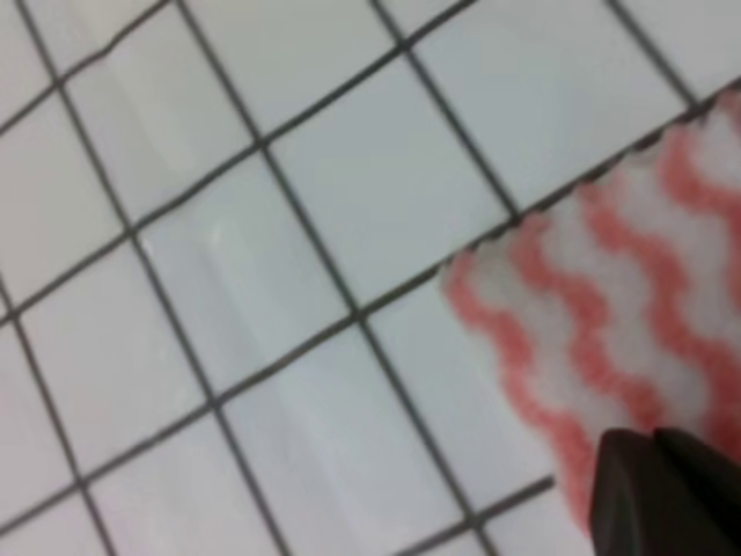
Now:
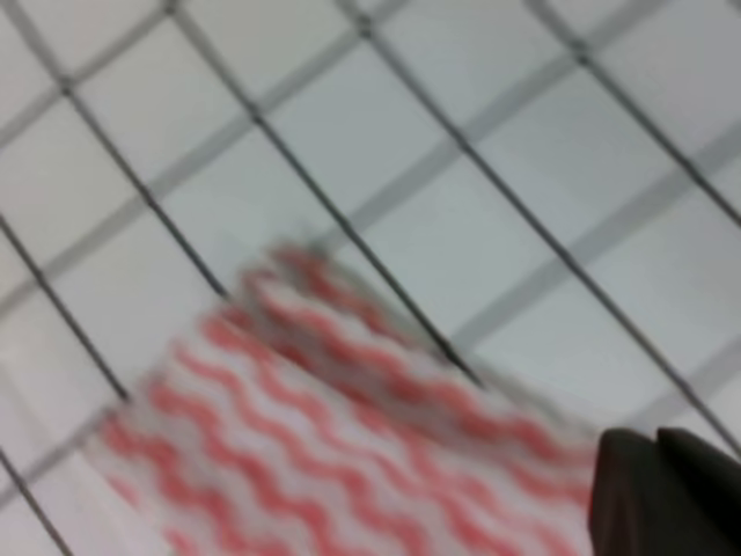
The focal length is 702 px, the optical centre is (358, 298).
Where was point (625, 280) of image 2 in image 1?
out of view
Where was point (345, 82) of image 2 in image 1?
out of view
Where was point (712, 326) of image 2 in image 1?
out of view
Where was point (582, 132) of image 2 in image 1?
out of view
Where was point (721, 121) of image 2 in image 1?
out of view
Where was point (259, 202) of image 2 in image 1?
[560, 67]
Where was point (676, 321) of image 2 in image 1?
out of view
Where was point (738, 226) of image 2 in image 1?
out of view
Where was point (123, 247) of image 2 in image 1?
[363, 115]
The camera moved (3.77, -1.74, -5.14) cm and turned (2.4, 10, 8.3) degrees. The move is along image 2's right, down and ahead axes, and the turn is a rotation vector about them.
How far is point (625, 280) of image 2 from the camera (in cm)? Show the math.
Same point in image 1: out of view, so can't triangulate
Estimated depth ≈ 18.9 cm
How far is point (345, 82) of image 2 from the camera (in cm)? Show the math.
Same point in image 1: out of view, so can't triangulate
Estimated depth ≈ 20.6 cm
